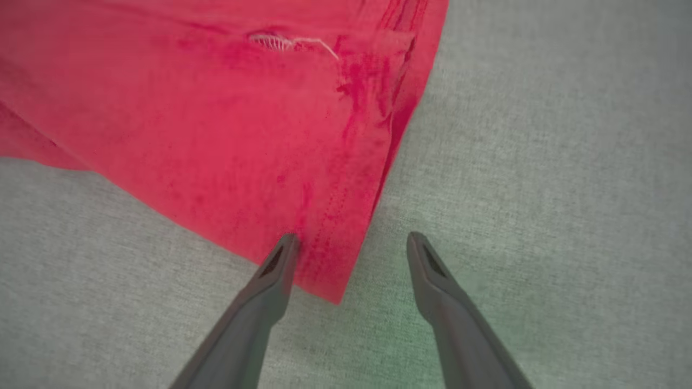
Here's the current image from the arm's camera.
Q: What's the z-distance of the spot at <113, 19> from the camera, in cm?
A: ~13.7 cm
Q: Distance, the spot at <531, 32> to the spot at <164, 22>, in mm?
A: ~207 mm
